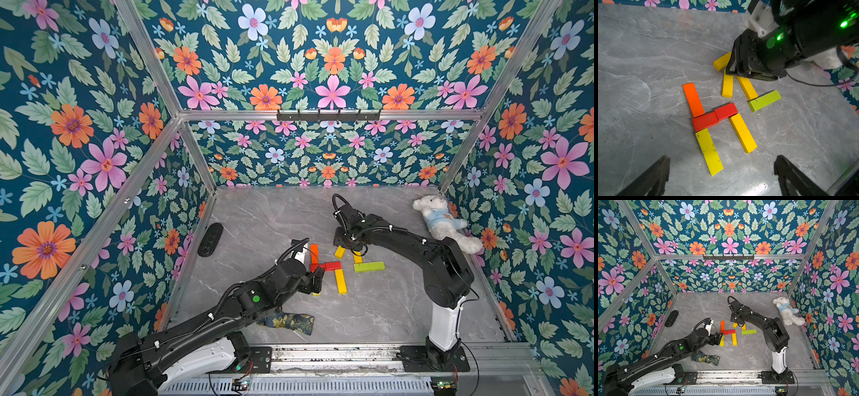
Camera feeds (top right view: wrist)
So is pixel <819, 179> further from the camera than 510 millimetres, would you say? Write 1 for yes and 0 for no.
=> 0
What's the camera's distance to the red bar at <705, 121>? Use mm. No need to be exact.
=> About 263 millimetres.
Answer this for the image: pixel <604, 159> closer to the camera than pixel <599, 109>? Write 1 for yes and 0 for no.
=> 1
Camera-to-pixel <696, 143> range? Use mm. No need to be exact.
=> About 250 millimetres.
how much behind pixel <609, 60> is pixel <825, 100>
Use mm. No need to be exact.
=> About 192 millimetres.
